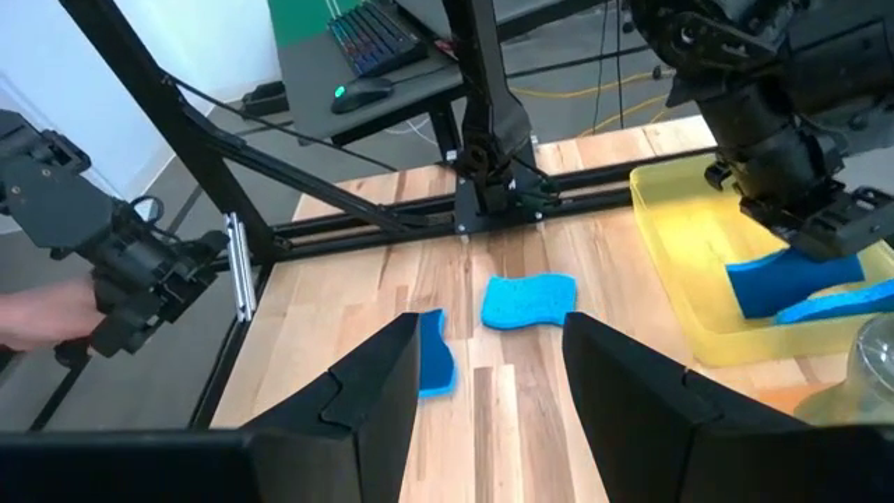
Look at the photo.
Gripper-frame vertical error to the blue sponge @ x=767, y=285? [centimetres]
down 12.3

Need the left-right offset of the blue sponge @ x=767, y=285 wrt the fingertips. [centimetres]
right 28.6

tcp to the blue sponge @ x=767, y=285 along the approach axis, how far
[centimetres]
29.6

